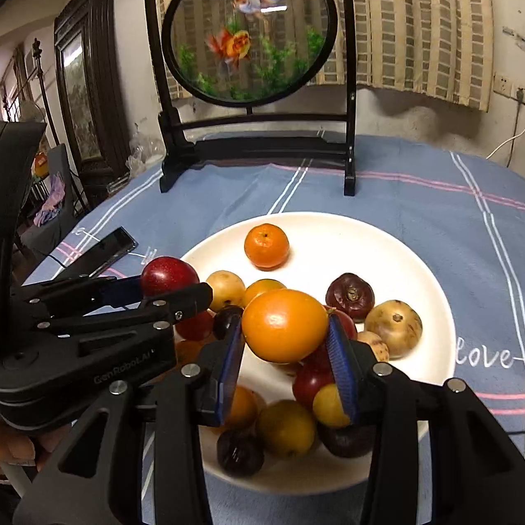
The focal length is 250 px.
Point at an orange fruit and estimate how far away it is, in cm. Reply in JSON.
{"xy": [284, 325], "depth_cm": 9.9}
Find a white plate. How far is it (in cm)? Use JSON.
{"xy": [394, 240], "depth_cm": 22.9}
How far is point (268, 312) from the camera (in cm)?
10.2
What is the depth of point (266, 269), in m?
0.26
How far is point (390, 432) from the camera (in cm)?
4.8
